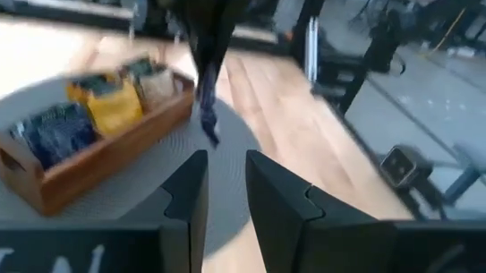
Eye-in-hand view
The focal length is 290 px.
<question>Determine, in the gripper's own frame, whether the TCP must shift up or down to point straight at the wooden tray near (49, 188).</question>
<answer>Shift down.</answer>
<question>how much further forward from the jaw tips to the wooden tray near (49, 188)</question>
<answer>Close to 11.8 cm.</answer>
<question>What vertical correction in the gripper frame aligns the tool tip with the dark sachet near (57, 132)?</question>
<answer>It's 5.7 cm down in the gripper's frame.</answer>
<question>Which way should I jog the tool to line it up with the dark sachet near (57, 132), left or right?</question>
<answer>Going by the photo, left.</answer>
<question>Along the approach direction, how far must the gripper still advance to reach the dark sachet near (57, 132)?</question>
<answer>I'd say 15.9 cm.</answer>
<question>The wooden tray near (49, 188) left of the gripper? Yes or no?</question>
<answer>yes</answer>
